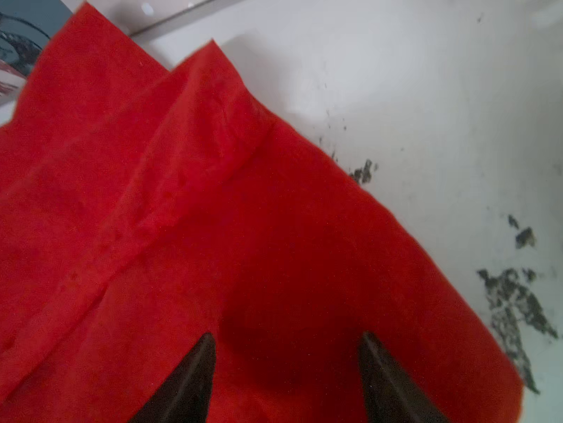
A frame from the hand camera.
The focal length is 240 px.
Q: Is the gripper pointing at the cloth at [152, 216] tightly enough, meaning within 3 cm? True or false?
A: False.
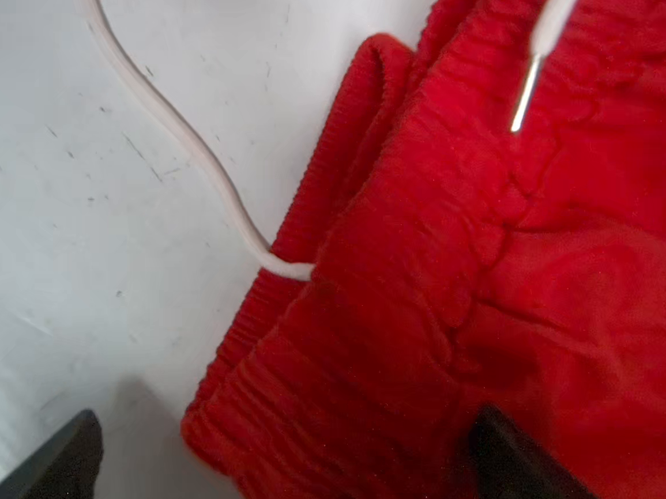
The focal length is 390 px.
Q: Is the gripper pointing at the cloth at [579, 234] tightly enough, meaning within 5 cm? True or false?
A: False.
